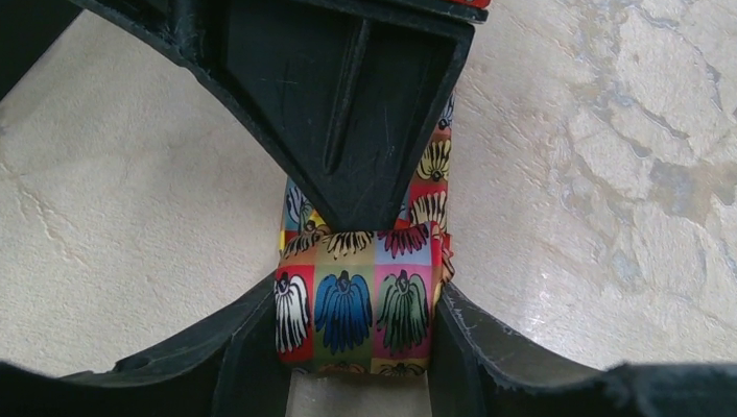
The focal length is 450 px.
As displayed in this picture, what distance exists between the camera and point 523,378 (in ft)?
0.200

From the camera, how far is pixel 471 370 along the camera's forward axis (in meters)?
0.073

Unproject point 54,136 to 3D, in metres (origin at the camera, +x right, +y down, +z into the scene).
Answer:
(-0.123, -0.029, 0.179)

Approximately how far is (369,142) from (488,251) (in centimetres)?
7.5

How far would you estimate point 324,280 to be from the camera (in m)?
0.123

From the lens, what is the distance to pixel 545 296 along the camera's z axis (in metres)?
0.163

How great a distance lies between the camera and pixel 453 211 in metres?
0.174

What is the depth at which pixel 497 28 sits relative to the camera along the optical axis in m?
0.210

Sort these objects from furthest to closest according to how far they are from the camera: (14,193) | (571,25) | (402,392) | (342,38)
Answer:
(571,25) > (14,193) > (402,392) > (342,38)

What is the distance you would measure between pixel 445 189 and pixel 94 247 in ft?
0.413

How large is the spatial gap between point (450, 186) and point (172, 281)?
0.108 metres

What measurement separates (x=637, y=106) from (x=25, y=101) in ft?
0.851

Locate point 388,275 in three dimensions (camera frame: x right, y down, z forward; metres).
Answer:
(0.006, 0.018, 0.122)

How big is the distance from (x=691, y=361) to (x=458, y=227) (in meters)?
0.094

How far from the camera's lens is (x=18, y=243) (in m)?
0.163

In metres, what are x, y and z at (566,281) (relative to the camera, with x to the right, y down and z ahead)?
(0.074, 0.027, 0.165)

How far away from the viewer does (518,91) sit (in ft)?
0.645

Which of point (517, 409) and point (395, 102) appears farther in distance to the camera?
point (395, 102)

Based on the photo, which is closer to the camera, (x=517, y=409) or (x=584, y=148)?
(x=517, y=409)

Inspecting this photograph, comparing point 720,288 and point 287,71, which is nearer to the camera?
point 287,71

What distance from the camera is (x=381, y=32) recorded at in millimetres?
103

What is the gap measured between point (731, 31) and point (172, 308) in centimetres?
28.2

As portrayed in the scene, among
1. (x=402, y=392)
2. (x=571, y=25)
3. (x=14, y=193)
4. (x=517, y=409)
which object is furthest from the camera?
(x=571, y=25)
